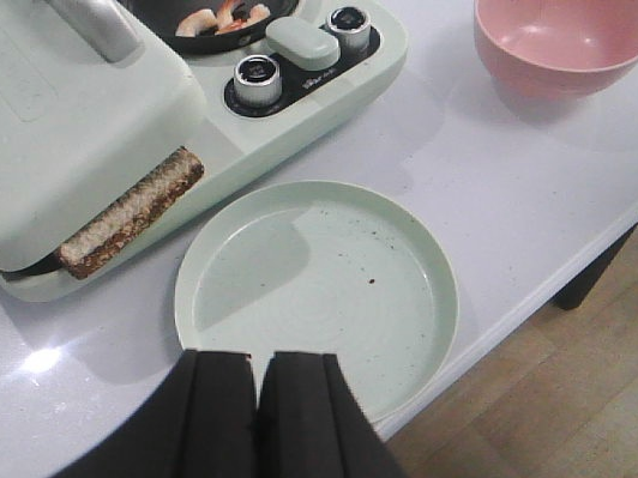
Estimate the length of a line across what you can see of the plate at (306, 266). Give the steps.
Actual size ≈ 18.3 cm
Edge pixels: (192, 243), (453, 335)
Apparent size = √((453 − 192)² + (335 − 243)²) = 277 px
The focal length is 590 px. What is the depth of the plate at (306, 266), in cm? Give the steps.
Distance = focal length × actual size ÷ apparent size = 590 × 18.3 ÷ 277 = 39.0 cm
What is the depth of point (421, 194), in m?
0.446
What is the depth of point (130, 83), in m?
0.342
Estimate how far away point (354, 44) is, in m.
0.436
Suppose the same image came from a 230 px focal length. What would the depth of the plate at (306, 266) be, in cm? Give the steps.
Distance = focal length × actual size ÷ apparent size = 230 × 18.3 ÷ 277 = 15.2 cm
